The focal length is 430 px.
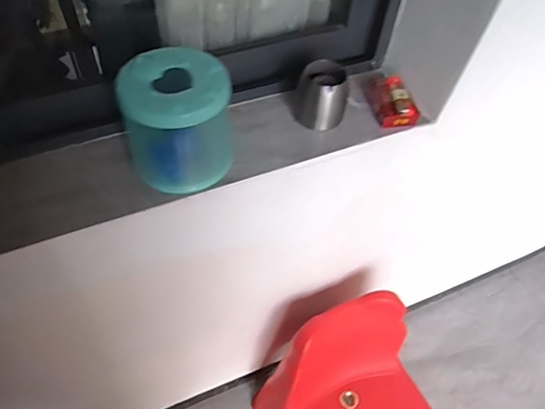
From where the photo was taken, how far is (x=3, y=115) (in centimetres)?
56.0

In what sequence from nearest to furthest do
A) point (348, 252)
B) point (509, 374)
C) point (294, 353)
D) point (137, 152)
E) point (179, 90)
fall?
point (179, 90), point (137, 152), point (294, 353), point (348, 252), point (509, 374)

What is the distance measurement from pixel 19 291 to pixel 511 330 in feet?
5.05

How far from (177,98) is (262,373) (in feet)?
3.38

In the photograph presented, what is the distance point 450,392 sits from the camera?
134.8 centimetres

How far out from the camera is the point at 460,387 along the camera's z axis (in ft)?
4.45

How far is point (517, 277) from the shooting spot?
168.1 centimetres

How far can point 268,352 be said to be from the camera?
1188mm

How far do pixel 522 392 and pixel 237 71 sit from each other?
1.34m

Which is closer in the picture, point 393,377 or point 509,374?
point 393,377

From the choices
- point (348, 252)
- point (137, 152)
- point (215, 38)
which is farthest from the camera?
point (348, 252)

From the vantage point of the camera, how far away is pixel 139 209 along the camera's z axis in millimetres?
543

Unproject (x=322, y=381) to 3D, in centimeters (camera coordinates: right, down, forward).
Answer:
(11.8, 41.9, 100.1)

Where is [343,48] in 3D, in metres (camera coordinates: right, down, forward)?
(0.114, -0.253, 0.715)

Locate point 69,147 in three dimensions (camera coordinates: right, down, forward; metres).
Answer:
(-0.284, -0.079, 0.580)

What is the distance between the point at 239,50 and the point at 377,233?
0.54 meters

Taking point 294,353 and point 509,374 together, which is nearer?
point 294,353

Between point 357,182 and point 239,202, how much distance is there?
12.50 inches

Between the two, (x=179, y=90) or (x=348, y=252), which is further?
(x=348, y=252)

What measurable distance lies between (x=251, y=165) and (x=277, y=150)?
5.6 cm

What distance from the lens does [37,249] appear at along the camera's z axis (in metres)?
0.50

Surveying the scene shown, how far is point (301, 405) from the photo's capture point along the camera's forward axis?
100.5 cm

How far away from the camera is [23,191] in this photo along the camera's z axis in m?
0.53
